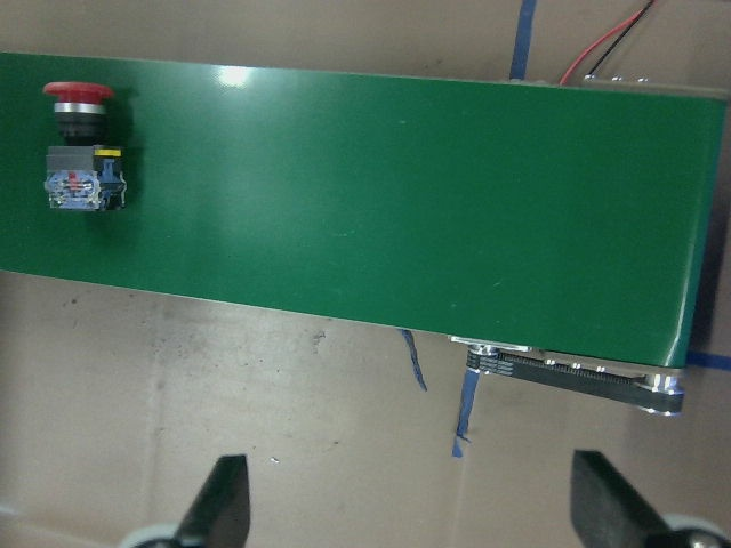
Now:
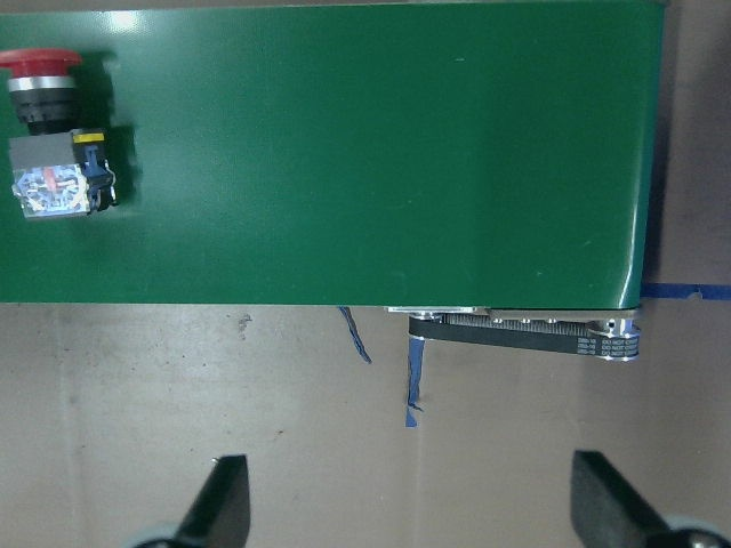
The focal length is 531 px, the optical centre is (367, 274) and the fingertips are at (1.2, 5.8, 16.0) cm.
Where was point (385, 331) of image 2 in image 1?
[444, 363]
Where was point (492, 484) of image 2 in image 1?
[528, 525]
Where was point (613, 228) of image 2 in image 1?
[667, 293]
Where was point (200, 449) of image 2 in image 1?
[262, 447]
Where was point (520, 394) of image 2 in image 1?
[564, 440]
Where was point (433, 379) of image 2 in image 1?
[483, 414]
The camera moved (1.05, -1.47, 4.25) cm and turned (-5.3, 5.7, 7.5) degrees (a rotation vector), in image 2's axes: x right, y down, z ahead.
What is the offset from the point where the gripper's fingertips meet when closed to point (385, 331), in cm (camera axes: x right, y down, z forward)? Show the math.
In image 1: (444, 363)
Lens distortion: small
Without the rotation = (444, 363) rotated by (5.3, -5.7, -7.5) degrees = (398, 305)
Shift in y = 305 - 331 = -26 px
Pixels from centre = 305 - 274 = 31 px
Depth = (focal length × move down - pixels from centre × move ahead) / shift = (531 × (-1.47) - 31 × 4.25) / (-26) = (-780.57 - 131.75) / (-26) = -912.32 / (-26) = 35.1 cm
Right of the camera = (x - centre x) × depth / focal length = (385 - 367) × 35.1 / 531 = 1.2 cm
Down from the camera = (y - centre y) × depth / focal length = (331 - 274) × 35.1 / 531 = 3.8 cm
Offset = (right, down, depth) - fingertips = (1.2, 3.8, 35.1) - (1.2, 5.8, 16.0) = (0.0, -2.0, 19.1) cm
Between the fingers? no
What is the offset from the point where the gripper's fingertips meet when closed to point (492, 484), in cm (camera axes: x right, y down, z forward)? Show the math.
In image 1: (528, 525)
Lens distortion: small
Without the rotation = (528, 525) rotated by (5.3, -5.7, -7.5) degrees = (493, 444)
Shift in y = 444 - 484 = -40 px
Pixels from centre = 444 - 274 = 170 px
Depth = (focal length × move down - pixels from centre × move ahead) / shift = (531 × (-1.47) - 170 × 4.25) / (-40) = (-780.57 - 722.5) / (-40) = -1503.07 / (-40) = 37.6 cm
Right of the camera = (x - centre x) × depth / focal length = (492 - 367) × 37.6 / 531 = 8.9 cm
Down from the camera = (y - centre y) × depth / focal length = (484 - 274) × 37.6 / 531 = 14.9 cm
Offset = (right, down, depth) - fingertips = (8.9, 14.9, 37.6) - (1.2, 5.8, 16.0) = (7.7, 9.1, 21.6) cm
Between the fingers? no
